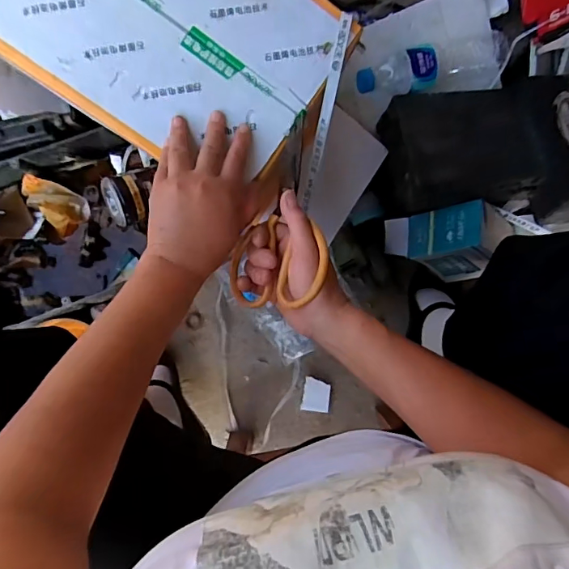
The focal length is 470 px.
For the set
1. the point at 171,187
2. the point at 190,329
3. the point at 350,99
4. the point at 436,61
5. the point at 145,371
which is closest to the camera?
the point at 145,371

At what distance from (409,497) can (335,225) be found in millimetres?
516

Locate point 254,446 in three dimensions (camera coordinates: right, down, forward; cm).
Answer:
(-5.3, 29.0, 82.9)

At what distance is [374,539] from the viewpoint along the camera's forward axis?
0.223 m

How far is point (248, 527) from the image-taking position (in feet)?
0.813

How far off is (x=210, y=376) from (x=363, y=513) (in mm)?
639

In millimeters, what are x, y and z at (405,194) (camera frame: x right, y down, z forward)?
(176, -131, 676)

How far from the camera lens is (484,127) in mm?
666

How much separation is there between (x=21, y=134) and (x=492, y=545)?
0.769m

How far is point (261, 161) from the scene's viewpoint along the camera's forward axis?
48.6cm

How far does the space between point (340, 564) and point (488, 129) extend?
63.2 cm

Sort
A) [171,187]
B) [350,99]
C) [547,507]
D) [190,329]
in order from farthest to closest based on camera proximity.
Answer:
[190,329], [350,99], [171,187], [547,507]

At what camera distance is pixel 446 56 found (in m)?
0.709

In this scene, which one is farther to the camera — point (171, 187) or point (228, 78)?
point (228, 78)

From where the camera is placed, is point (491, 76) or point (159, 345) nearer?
point (159, 345)

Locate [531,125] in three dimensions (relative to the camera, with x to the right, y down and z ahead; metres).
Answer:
(0.362, -0.232, 0.676)

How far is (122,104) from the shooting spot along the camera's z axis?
1.545ft

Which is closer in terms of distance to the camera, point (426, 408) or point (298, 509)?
point (298, 509)

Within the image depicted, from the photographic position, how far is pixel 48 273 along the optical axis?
2.714 feet

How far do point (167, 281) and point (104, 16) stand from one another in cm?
27.3

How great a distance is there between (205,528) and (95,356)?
0.527 feet

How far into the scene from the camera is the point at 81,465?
0.315 meters

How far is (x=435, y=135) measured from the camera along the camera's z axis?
65.6 centimetres
